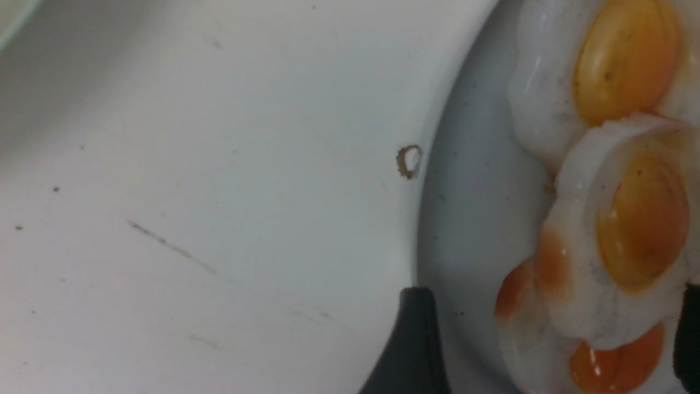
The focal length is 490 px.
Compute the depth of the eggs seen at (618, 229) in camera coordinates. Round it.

5 inches

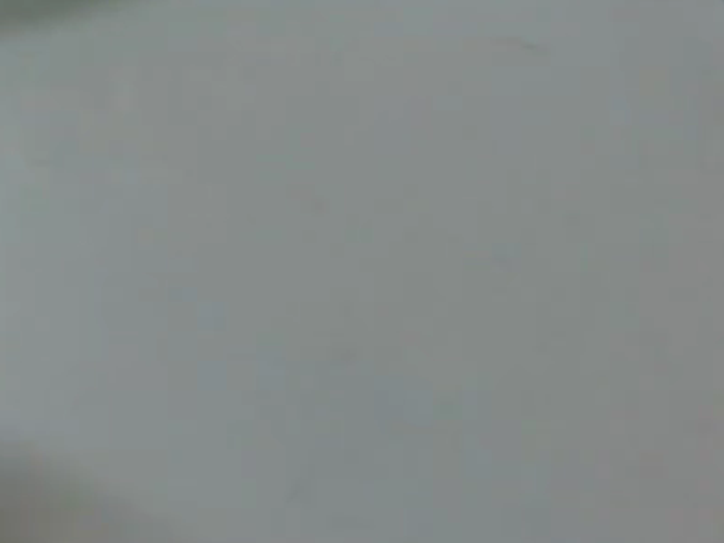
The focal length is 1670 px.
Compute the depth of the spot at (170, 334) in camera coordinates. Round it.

13 inches

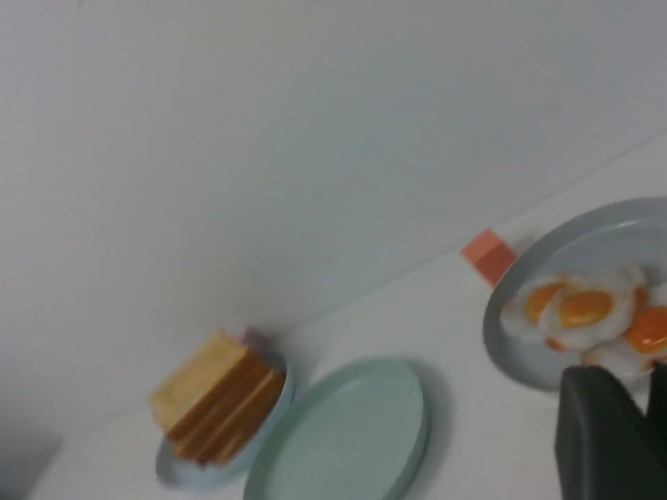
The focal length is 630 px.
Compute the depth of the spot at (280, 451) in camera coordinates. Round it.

23 inches

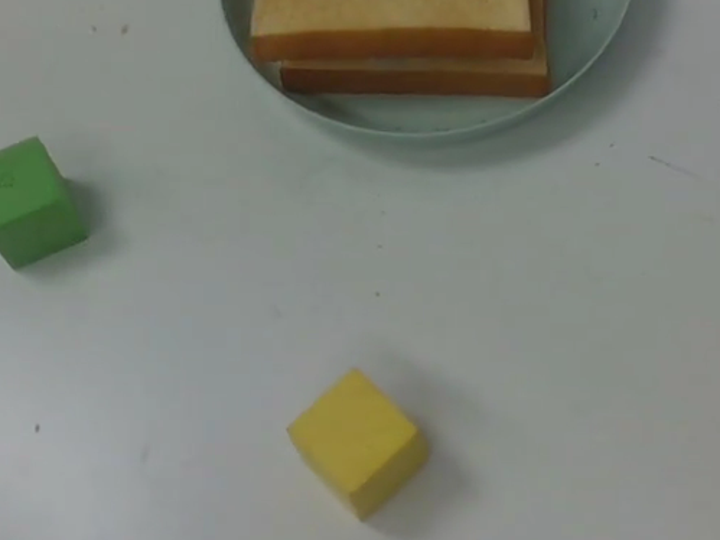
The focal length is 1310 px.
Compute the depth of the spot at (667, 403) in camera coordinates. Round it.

19 inches

